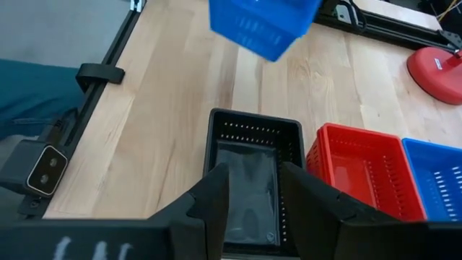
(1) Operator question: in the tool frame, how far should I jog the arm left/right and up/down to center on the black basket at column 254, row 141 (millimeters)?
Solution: Aligning the claw with the black basket at column 254, row 141 in the gripper frame takes 19 millimeters right and 69 millimeters down.
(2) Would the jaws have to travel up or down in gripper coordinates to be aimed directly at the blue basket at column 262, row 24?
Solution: To aim directly at the blue basket at column 262, row 24, the end effector must shift, in its own frame, up.
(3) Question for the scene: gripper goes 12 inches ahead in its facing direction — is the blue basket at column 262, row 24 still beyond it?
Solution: nope
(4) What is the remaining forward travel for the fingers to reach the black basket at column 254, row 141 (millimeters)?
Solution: 196 millimeters ahead.
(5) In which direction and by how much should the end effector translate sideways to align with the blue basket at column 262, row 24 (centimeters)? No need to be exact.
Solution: 2 centimeters right to line up with the blue basket at column 262, row 24.
